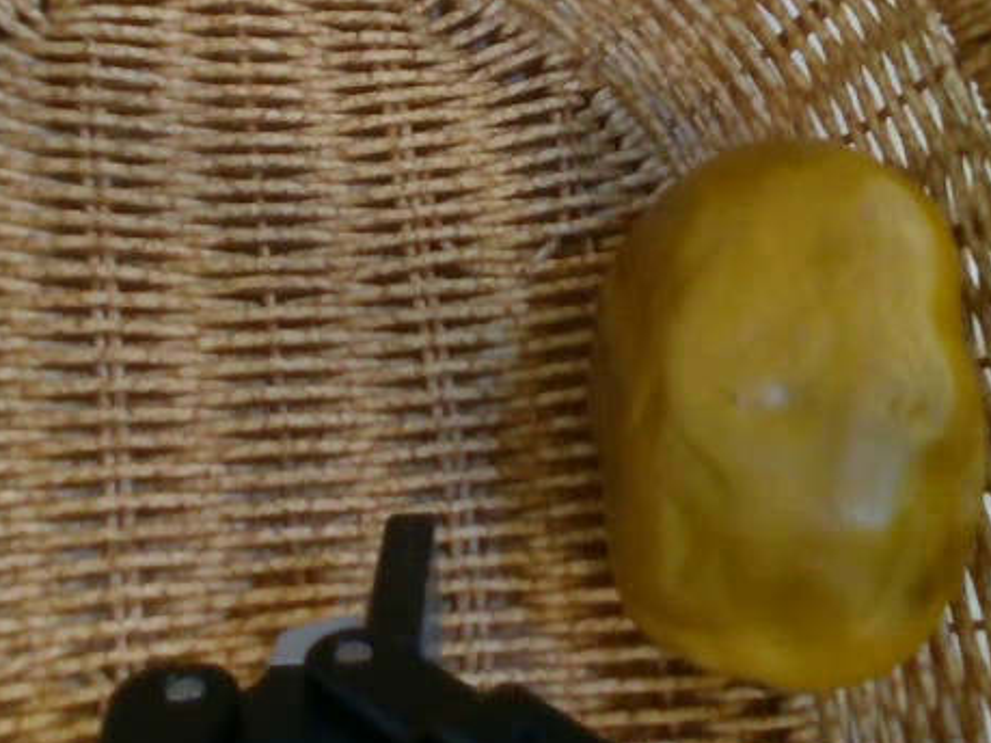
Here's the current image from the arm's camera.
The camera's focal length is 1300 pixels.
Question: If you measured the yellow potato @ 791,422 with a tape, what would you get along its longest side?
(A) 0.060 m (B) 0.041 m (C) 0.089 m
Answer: (C) 0.089 m

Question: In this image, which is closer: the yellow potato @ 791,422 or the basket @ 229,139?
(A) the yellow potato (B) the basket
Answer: (A) the yellow potato

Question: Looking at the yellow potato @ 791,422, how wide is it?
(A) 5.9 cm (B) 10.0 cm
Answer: (A) 5.9 cm

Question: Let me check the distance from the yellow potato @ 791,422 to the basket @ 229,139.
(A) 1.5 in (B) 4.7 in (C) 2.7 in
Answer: (B) 4.7 in

